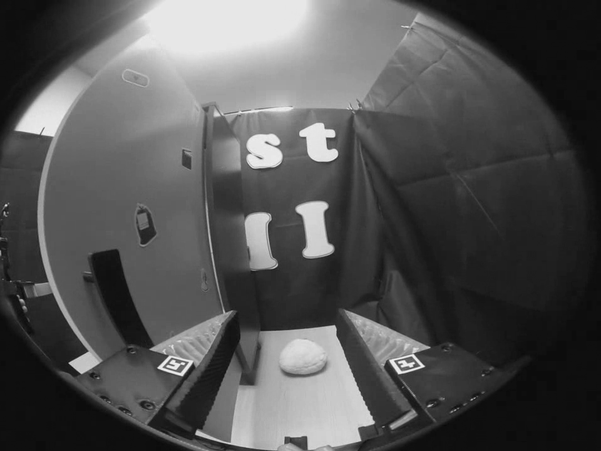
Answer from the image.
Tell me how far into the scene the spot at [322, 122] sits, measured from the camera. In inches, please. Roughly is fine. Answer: Somewhere near 41 inches.
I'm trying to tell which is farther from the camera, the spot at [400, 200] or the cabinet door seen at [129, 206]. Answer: The spot at [400, 200], it's more distant.
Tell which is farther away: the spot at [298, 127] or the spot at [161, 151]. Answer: The spot at [298, 127] is farther.
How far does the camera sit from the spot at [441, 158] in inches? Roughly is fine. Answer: About 18 inches from the camera.
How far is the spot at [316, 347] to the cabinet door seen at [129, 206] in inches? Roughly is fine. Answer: That's roughly 28 inches.
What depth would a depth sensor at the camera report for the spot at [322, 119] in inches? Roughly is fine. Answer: Maybe 41 inches.
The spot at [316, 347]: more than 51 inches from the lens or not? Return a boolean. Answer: false
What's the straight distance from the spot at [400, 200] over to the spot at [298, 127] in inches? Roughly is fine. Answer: Around 28 inches, point to point.
